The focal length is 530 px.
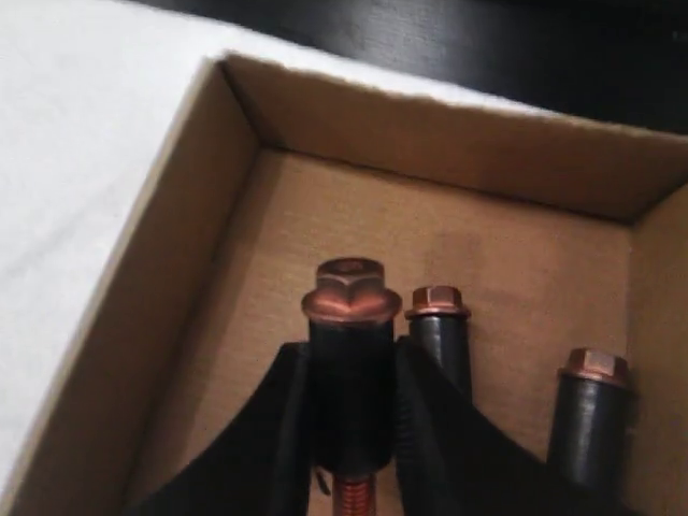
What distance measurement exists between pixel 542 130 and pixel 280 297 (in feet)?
0.370

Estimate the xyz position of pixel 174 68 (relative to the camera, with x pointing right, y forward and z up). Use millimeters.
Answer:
(-85, 262, 84)

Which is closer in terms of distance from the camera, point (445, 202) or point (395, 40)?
point (445, 202)

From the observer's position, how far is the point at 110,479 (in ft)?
0.586

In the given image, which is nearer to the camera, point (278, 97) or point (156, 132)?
point (278, 97)

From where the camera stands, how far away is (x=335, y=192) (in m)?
0.225

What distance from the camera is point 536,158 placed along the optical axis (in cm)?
18.9

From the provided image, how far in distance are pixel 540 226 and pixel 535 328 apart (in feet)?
0.138

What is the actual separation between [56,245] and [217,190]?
0.076m

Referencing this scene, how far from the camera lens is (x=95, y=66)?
0.873ft

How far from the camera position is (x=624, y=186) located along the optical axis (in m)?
0.190

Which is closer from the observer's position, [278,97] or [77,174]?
[278,97]

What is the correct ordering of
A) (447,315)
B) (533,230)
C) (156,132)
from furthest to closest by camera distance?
(156,132) > (533,230) > (447,315)

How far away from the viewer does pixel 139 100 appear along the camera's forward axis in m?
0.255

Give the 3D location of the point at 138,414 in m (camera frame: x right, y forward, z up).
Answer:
(-0.073, 0.186, -0.061)

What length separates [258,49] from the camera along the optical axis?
0.263m

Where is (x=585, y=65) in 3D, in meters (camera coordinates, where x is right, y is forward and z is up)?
(0.110, 0.247, 0.081)

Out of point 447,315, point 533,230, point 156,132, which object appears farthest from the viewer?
point 156,132

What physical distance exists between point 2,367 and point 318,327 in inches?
6.40

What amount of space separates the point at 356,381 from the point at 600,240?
14.6 cm

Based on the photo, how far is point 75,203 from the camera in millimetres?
231

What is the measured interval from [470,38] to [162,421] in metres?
0.218

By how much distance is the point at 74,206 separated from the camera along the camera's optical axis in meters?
0.231
